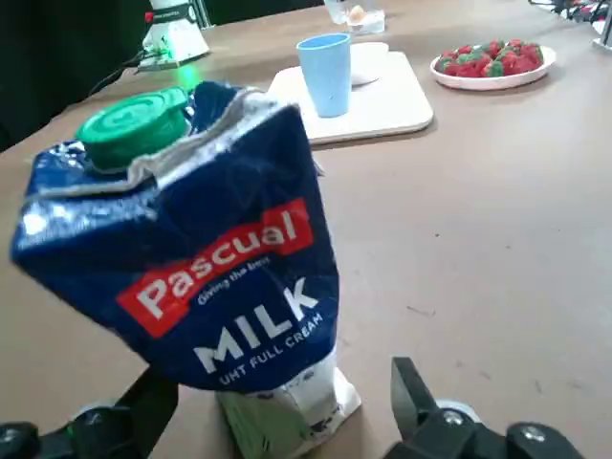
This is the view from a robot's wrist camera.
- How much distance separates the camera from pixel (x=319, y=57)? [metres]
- About 0.509 metres.
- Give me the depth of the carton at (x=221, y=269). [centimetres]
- About 10.3 centimetres.
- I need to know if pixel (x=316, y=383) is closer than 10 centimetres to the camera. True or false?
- False.
